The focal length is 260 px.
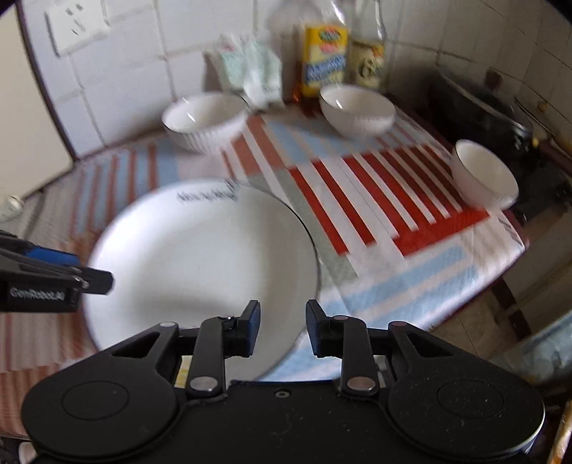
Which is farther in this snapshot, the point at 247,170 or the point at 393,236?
the point at 247,170

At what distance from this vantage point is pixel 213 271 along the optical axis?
243mm

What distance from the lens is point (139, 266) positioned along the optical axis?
22.8 centimetres

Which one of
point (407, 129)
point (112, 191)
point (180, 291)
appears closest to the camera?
point (180, 291)

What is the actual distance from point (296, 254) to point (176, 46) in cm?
36.8

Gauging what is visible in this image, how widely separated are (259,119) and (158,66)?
193 mm

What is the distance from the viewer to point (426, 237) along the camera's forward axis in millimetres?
284

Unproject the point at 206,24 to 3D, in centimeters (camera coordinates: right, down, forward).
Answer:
(-11.5, -33.6, 29.0)

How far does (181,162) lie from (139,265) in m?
0.177

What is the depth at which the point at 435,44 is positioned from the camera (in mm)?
412

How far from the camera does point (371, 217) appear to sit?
0.970ft

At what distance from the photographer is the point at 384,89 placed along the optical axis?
49.9 centimetres

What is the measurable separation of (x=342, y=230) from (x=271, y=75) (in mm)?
284

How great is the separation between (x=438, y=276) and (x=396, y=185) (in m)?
0.137

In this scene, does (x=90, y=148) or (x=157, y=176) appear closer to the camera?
(x=157, y=176)

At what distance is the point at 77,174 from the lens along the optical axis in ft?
1.121

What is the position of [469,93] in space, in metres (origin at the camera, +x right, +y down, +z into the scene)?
(0.324, -0.262, 0.319)

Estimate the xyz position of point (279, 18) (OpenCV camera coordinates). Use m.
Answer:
(-0.005, -0.369, 0.316)

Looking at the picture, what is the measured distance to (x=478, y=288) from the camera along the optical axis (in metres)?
0.256

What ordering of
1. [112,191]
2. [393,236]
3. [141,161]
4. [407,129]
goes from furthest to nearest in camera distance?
[407,129], [141,161], [112,191], [393,236]

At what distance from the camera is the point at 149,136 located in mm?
385

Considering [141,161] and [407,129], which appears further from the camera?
[407,129]

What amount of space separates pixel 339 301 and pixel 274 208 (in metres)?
0.105
